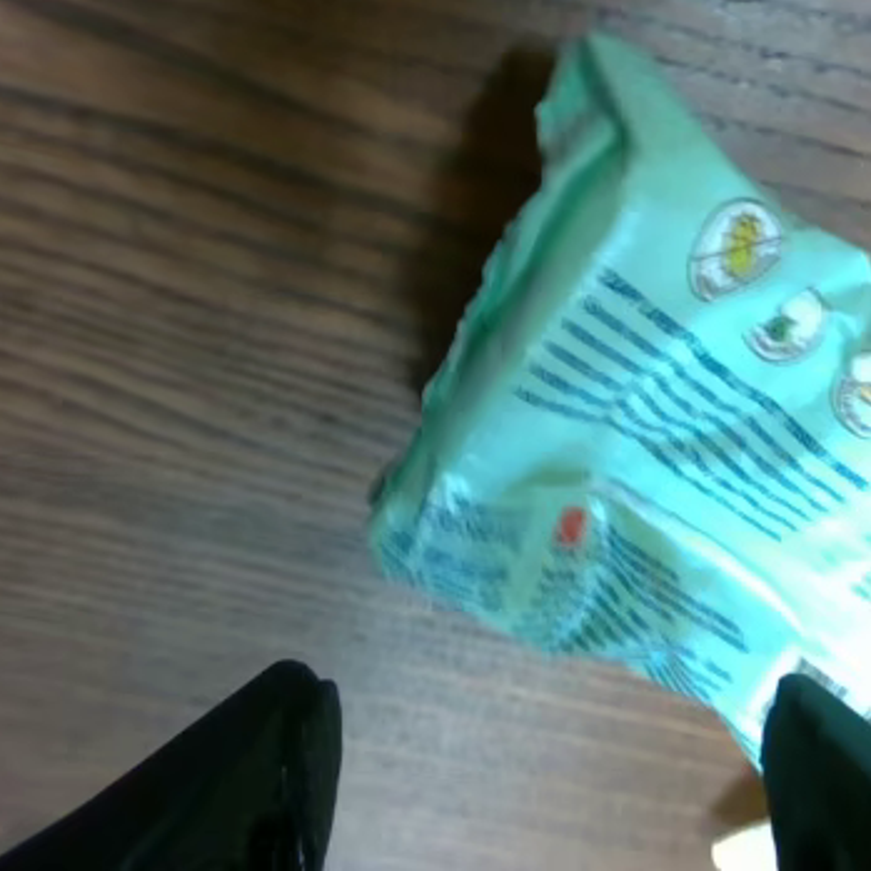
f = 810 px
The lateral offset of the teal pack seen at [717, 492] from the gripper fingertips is 1.0 in to the right.
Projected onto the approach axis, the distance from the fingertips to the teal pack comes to 1.1 in.
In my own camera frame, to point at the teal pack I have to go up.
